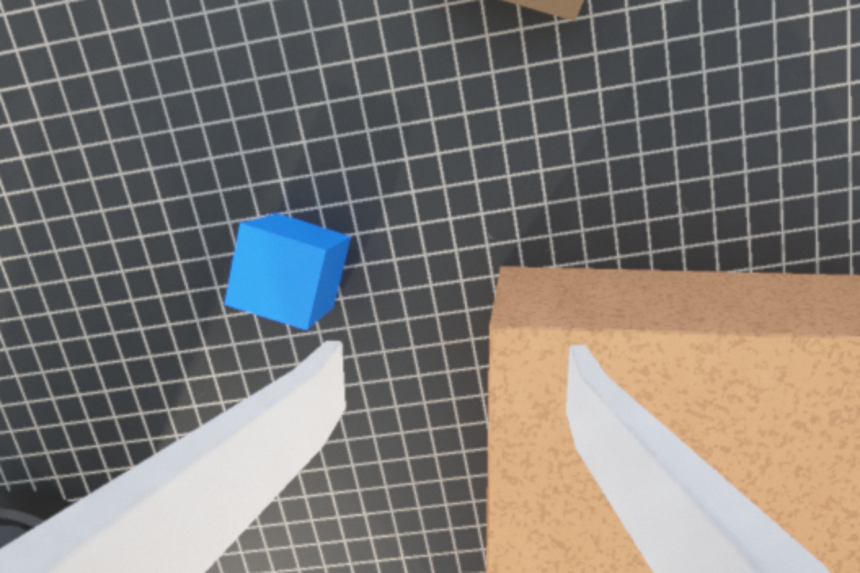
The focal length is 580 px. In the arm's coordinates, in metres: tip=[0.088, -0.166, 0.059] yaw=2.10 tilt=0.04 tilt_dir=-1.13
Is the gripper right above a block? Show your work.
Block: at (286, 270)
Where the gripper would land: (484, 279)
Gap right in the image ≈ -0.079 m
Gap up in the image ≈ 0.009 m
Image right, in the arm's axes = (cos(yaw), sin(yaw)) = (cos(2.10), sin(2.10)) = (-0.505, 0.863)
Image up, in the arm's axes = (-sin(yaw), cos(yaw)) = (-0.863, -0.505)
Move = gap right * image right + gap up * image up = -0.079 * (-0.505, 0.863) + 0.009 * (-0.863, -0.505) = (0.032, -0.073) m
Goal = tip + move = (0.088, -0.166) + (0.032, -0.073) = (0.120, -0.239) m
Length of the move = sqrt(0.032^2 + (-0.073)^2) = 0.080 m
Lined up (within 0.02 m)? 0.080 >= 0.02, so no
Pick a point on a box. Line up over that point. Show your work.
Box: at (787, 418)
Where the gripper would land: (484, 279)
Gap right in the image ≈ 0.103 m
Gap up in the image ≈ -0.021 m
Image right, in the arm's axes = (cos(yaw), sin(yaw)) = (cos(2.10), sin(2.10)) = (-0.505, 0.863)
Image up, in the arm's axes = (-sin(yaw), cos(yaw)) = (-0.863, -0.505)
Move = gap right * image right + gap up * image up = 0.103 * (-0.505, 0.863) + (-0.021) * (-0.863, -0.505) = (-0.034, 0.099) m
Goal = tip + move = (0.088, -0.166) + (-0.034, 0.099) = (0.054, -0.067) m
Length of the move = sqrt((-0.034)^2 + 0.099^2) = 0.105 m
Lined up before moving (within 0.02 m)? 0.105 >= 0.02, so no
